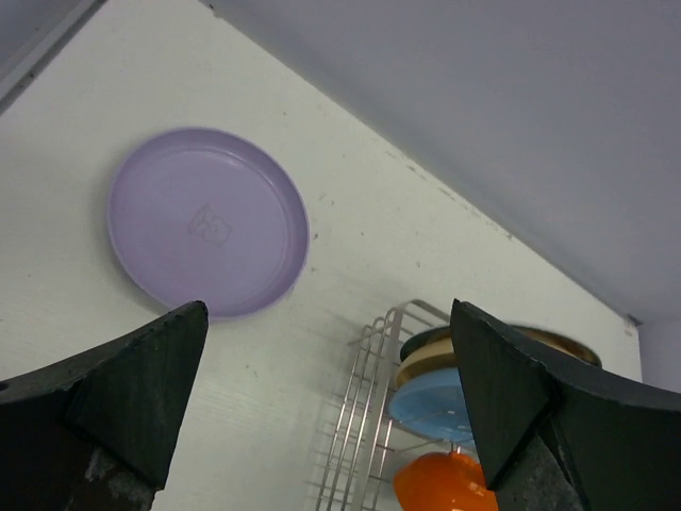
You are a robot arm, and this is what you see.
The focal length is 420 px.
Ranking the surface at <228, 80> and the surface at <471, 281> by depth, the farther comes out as the surface at <471, 281>.
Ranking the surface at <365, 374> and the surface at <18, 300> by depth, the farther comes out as the surface at <365, 374>.
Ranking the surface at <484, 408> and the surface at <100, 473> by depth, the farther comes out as the surface at <484, 408>.
